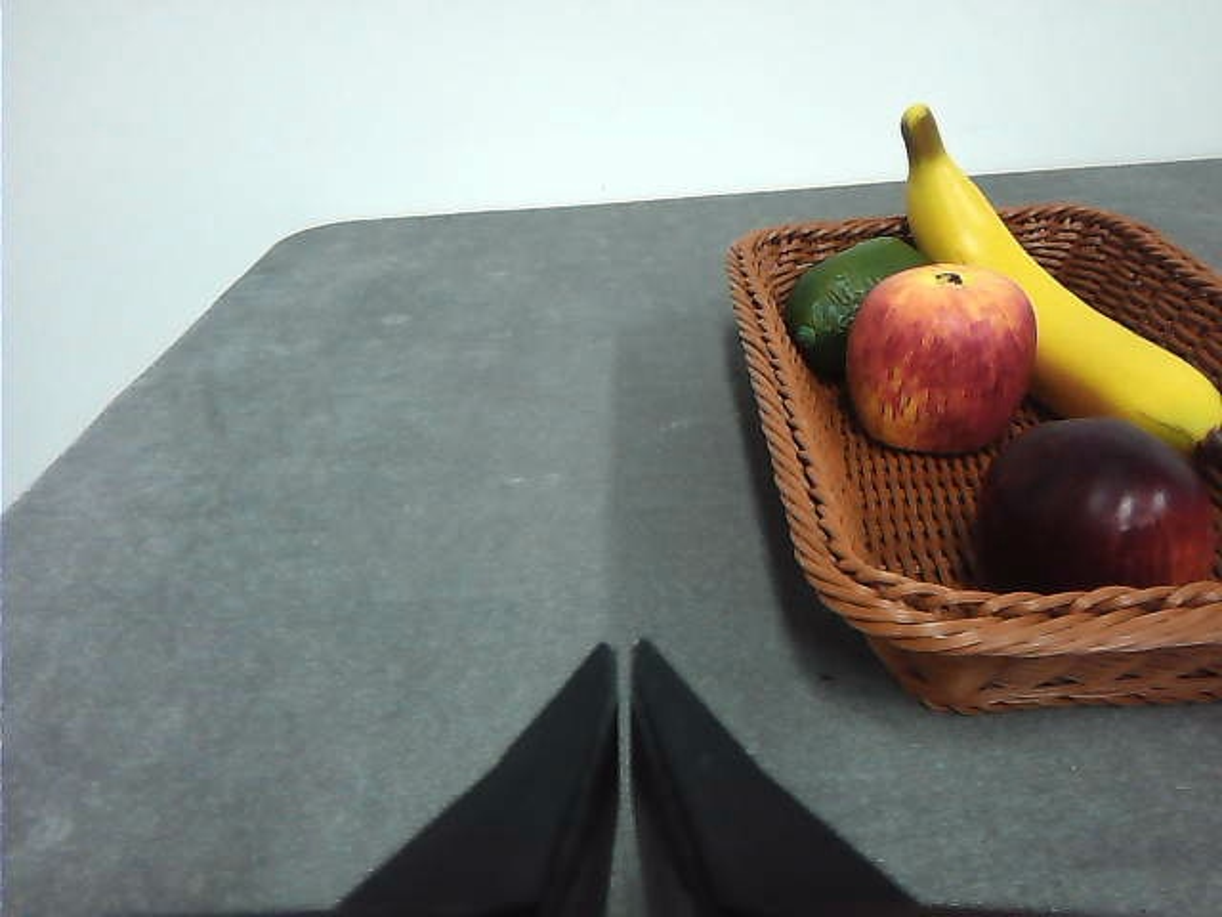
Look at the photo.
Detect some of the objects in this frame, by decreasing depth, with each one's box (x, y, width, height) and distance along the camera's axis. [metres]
1. green avocado: [785, 237, 145, 141], 0.385 m
2. yellow banana: [901, 103, 321, 350], 0.334 m
3. red yellow apple: [846, 264, 191, 189], 0.314 m
4. brown wicker basket: [727, 203, 495, 510], 0.309 m
5. dark red apple: [974, 418, 244, 174], 0.237 m

